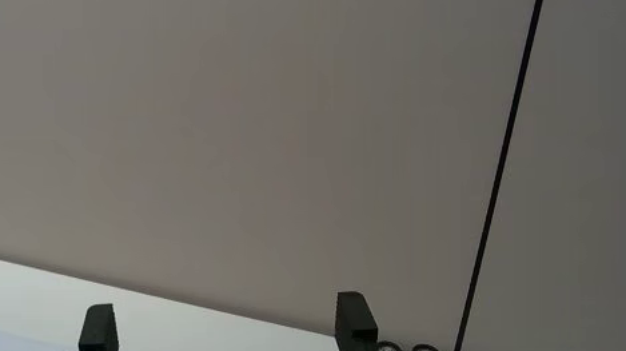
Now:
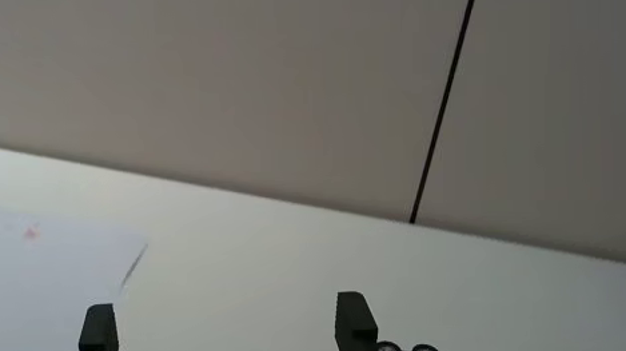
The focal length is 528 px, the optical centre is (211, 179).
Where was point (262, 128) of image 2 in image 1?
[292, 256]
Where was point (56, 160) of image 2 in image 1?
[82, 280]
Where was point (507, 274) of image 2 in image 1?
out of view
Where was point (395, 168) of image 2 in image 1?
[434, 301]
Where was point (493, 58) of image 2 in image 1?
[532, 194]
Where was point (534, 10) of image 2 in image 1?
[573, 149]
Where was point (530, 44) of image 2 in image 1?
[571, 183]
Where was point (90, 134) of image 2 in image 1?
[117, 255]
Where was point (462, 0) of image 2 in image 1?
[496, 138]
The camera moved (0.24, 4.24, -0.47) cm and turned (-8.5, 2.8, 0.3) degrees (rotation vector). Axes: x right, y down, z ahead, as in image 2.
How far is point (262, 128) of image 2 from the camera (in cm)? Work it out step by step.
In image 1: (292, 256)
Lens distortion: small
With the camera's turn undone = (292, 256) rotated by (8.5, -2.8, -0.3) degrees = (265, 177)
Shift in y = 177 − 128 = 49 px
Pixels from centre = 177 − 179 = -2 px
Depth = (focal length × move down − pixels from centre × move ahead) / shift = (528 × 4.24 − (-2) × (-0.47)) / 49 = (2238.72 − 0.94) / 49 = 2237.78 / 49 = 45.7 cm
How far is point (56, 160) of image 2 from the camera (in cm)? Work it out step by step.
In image 1: (82, 280)
Lens distortion: small
With the camera's turn undone = (82, 280) rotated by (8.5, -2.8, -0.3) degrees = (57, 202)
Shift in y = 202 − 160 = 42 px
Pixels from centre = 202 − 179 = 23 px
Depth = (focal length × move down − pixels from centre × move ahead) / shift = (528 × 4.24 − 23 × (-0.47)) / 42 = (2238.72 − (-10.81)) / 42 = 2249.53 / 42 = 53.6 cm
